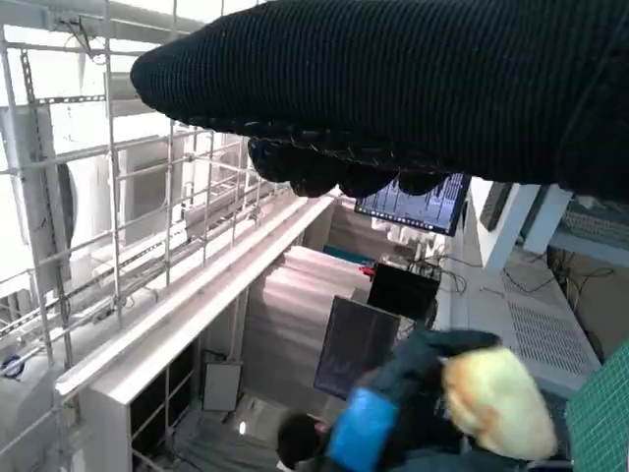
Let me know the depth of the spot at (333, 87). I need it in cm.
Around 6.5cm
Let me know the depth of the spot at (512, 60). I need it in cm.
Around 5.6cm
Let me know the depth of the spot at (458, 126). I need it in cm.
Around 6.2cm
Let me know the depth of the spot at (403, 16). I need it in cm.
Around 6.1cm
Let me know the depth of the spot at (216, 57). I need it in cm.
Around 7.1cm
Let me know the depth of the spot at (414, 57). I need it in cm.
Around 6.1cm
